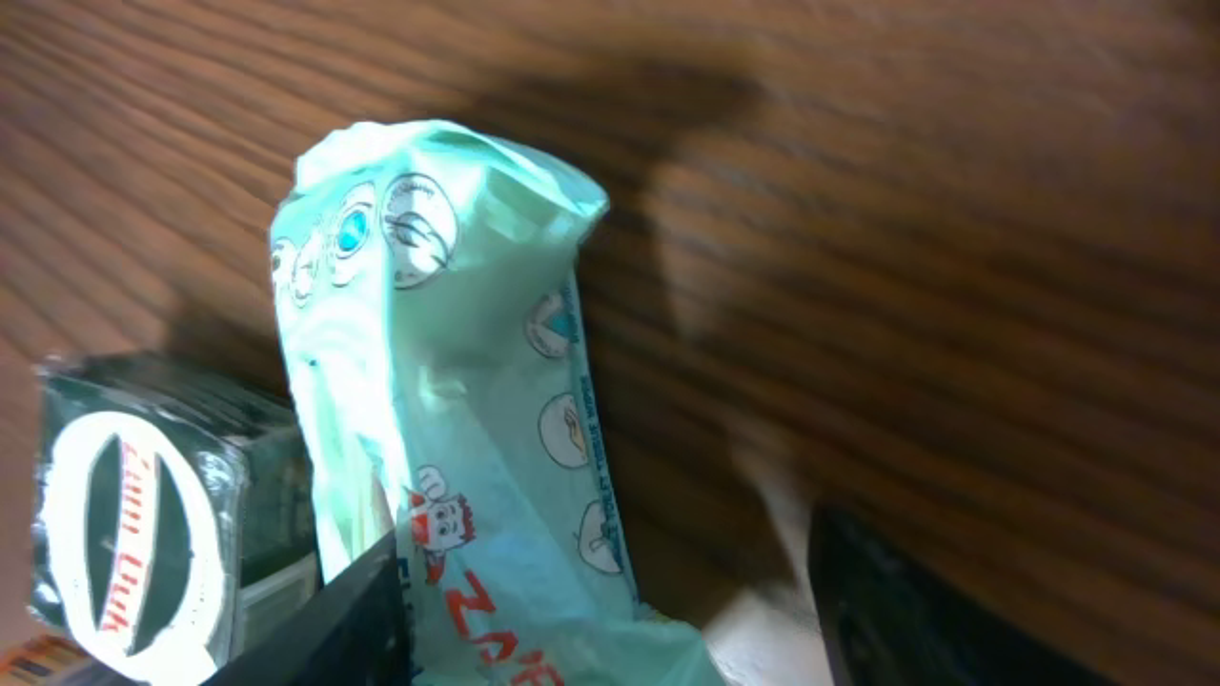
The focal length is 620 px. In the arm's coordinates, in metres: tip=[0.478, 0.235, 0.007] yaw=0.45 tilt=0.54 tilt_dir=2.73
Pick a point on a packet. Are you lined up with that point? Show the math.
Packet: at (433, 220)
Where the gripper would land: (603, 567)
Offset right in the image ≈ -0.016 m
Offset up in the image ≈ 0.051 m
Image right, in the arm's axes = (cos(yaw), sin(yaw)) = (cos(0.45), sin(0.45)) = (0.900, 0.435)
Image up, in the arm's axes = (-sin(yaw), cos(yaw)) = (-0.435, 0.900)
Move = offset right × image right + offset up × image up = -0.016 × (0.900, 0.435) + 0.051 × (-0.435, 0.900) = (-0.037, 0.039) m
Target = tip + move = (0.478, 0.235) + (-0.037, 0.039) = (0.441, 0.274) m
Distance to move = √((-0.037)² + 0.039²) = 0.054 m
Lined up (within 0.02 m)? 0.054 ≥ 0.02, so no
